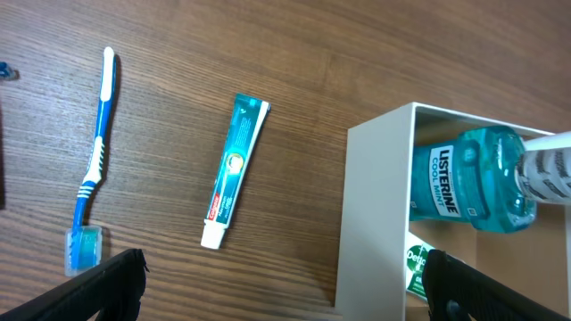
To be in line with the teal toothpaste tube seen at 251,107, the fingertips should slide 3.3cm left.
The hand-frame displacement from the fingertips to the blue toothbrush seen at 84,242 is 15.5cm left, 8.1cm down and 10.0cm forward.
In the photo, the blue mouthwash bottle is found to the right of the gripper.
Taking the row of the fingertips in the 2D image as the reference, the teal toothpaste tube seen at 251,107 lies above it.
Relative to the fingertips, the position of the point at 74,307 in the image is lower.
